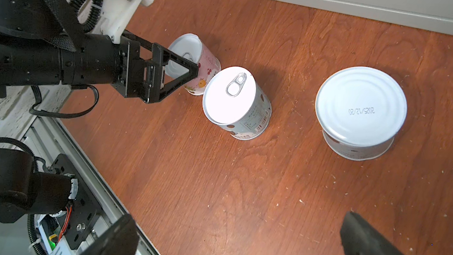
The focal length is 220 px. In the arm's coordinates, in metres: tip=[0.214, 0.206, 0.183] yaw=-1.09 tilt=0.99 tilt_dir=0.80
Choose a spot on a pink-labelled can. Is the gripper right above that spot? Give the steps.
Pink-labelled can: pixel (208, 67)
Spot straight below the gripper: (306, 217)
Gap right in the image: about -0.116 m
Gap up in the image: about 0.196 m
Image right, in the arm's axes = (cos(yaw), sin(yaw)) = (cos(-1.09), sin(-1.09)) = (0.462, -0.887)
Image up, in the arm's axes = (-sin(yaw), cos(yaw)) = (0.887, 0.462)
Move = gap right * image right + gap up * image up = -0.116 * (0.462, -0.887) + 0.196 * (0.887, 0.462) = (0.120, 0.193) m
Goal = tip + move = (0.214, 0.206) + (0.120, 0.193) = (0.334, 0.399) m
Length of the move = sqrt(0.120^2 + 0.193^2) = 0.227 m
Lined up (within 0.02 m)? 0.227 >= 0.02, so no
